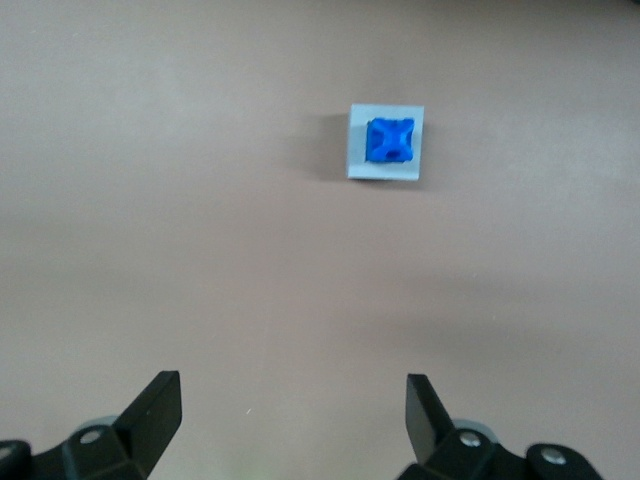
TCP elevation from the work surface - 44.0 centimeters
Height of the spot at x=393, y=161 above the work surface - 8.4 centimeters
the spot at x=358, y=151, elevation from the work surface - 7.6 centimeters
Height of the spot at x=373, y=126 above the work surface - 9.8 centimeters
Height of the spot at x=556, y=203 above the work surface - 0.0 centimeters
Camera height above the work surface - 58.3 centimeters
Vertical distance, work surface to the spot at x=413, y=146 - 7.7 centimeters
